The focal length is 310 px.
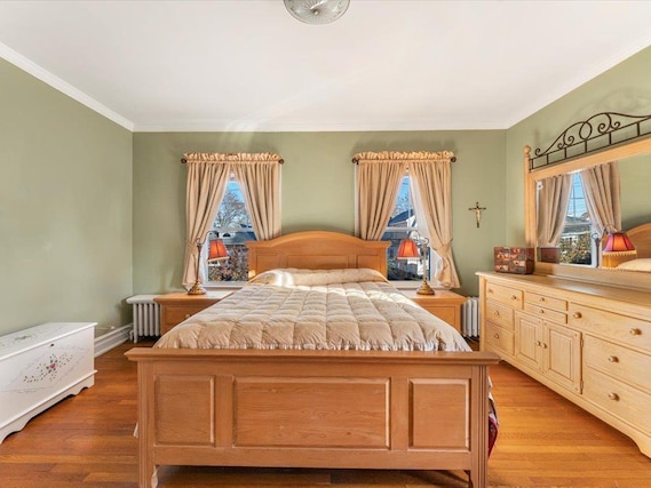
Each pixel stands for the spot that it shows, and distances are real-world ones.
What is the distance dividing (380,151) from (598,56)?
80.8 inches

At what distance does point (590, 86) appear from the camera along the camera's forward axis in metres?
2.77

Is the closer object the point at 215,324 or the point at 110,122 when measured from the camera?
the point at 215,324

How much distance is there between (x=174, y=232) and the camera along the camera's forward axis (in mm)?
3917

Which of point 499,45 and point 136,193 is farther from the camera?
point 136,193

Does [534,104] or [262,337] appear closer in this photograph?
[262,337]

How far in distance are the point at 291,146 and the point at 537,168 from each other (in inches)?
107

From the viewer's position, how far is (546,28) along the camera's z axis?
218 cm

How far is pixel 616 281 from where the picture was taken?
95.1 inches

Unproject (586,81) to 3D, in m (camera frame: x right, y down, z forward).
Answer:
(2.28, -1.42, 2.80)

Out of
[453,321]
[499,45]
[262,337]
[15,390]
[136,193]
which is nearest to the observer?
[262,337]

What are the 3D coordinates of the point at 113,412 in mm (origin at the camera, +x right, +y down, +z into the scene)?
(-1556, 1235, 2249)

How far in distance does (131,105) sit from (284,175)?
1809mm

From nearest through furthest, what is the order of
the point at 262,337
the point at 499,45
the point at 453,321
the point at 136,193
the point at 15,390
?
the point at 262,337 < the point at 15,390 < the point at 499,45 < the point at 453,321 < the point at 136,193

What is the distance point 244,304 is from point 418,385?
4.04 feet

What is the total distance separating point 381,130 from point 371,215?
3.50 ft

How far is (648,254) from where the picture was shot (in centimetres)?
221

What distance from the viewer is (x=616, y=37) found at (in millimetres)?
2301

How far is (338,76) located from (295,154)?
1298 millimetres

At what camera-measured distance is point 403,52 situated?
7.89 ft

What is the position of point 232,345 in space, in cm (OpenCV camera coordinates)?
(-49, 53, 162)

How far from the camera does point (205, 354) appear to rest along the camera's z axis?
5.03ft

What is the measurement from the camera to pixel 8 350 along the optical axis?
78.6 inches
